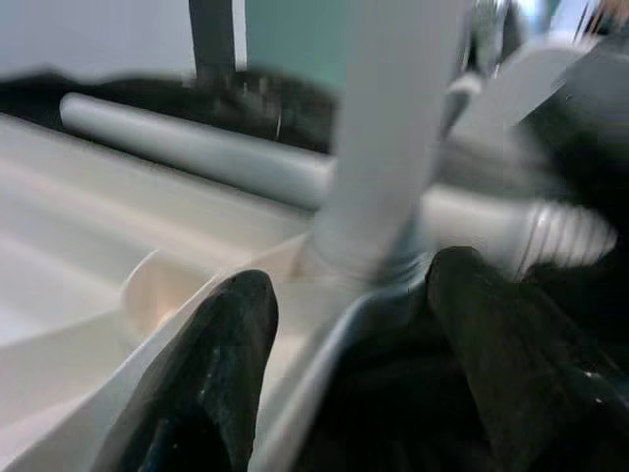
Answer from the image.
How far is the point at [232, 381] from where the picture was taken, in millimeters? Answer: Maybe 65 mm.
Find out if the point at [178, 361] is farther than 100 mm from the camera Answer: No.
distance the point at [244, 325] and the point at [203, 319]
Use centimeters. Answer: Somewhere around 0.8 cm.
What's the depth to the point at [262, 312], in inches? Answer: 3.4 in or so.
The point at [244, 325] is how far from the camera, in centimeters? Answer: It's 7.5 cm away.
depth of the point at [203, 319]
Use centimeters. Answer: It's about 7.2 cm away.
